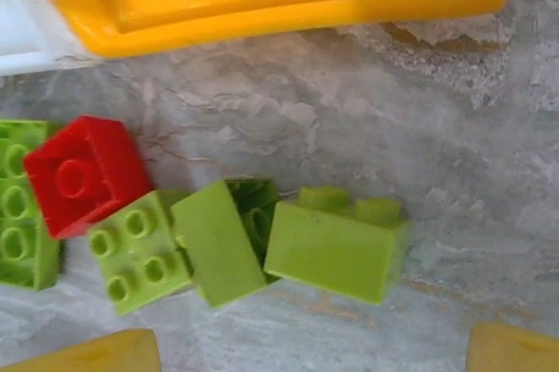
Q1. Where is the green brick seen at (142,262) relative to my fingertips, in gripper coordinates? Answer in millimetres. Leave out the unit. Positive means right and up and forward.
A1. -54, -21, 56

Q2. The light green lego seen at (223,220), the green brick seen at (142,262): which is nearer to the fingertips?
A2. light green lego

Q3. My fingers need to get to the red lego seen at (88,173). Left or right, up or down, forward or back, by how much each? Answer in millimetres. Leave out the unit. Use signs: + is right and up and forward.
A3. -74, 3, 73

